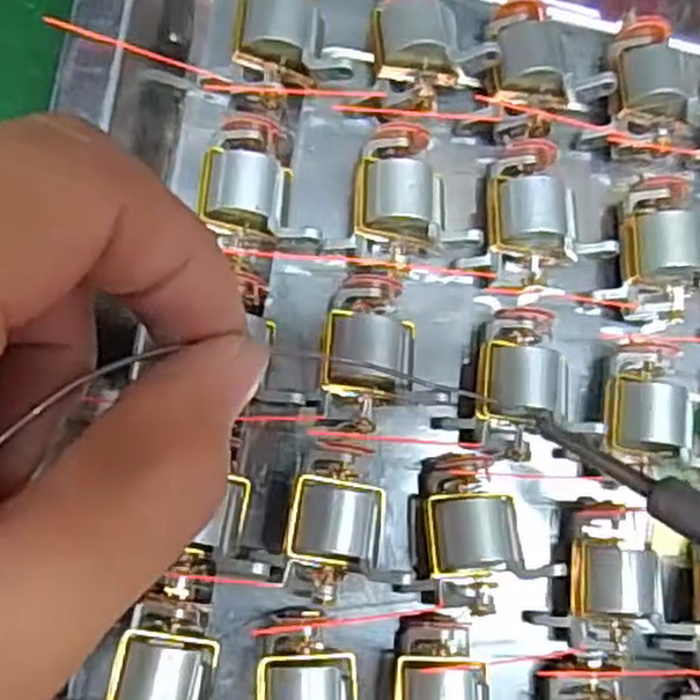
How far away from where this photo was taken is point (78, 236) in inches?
3.71

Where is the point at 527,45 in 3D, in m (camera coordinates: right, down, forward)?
(0.039, -0.067, 0.190)

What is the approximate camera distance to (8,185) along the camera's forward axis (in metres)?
0.09

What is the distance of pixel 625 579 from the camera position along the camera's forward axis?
0.563ft

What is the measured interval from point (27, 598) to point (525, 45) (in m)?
0.16

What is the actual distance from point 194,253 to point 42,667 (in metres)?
0.05

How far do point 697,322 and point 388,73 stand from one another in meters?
0.09

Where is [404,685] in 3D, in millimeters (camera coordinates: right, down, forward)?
(11, 67, 165)

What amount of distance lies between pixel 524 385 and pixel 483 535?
3.2 cm

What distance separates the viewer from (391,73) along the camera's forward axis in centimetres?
18.7

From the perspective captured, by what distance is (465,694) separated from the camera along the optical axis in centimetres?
16.4

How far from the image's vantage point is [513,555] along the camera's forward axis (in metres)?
0.17

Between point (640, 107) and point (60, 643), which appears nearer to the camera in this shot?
point (60, 643)

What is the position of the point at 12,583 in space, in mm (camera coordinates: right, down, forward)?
(-35, 25, 88)

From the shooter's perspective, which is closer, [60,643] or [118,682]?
[60,643]

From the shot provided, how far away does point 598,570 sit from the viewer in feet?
0.57

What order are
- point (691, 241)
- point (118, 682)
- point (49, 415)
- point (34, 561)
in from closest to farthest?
point (34, 561), point (49, 415), point (118, 682), point (691, 241)

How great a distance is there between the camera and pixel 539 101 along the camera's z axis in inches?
7.47

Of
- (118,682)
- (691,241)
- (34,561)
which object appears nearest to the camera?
(34,561)

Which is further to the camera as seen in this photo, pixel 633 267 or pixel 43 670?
pixel 633 267

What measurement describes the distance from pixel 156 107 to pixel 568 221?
3.65 inches

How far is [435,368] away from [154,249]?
8.9 cm

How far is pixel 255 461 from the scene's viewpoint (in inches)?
7.11
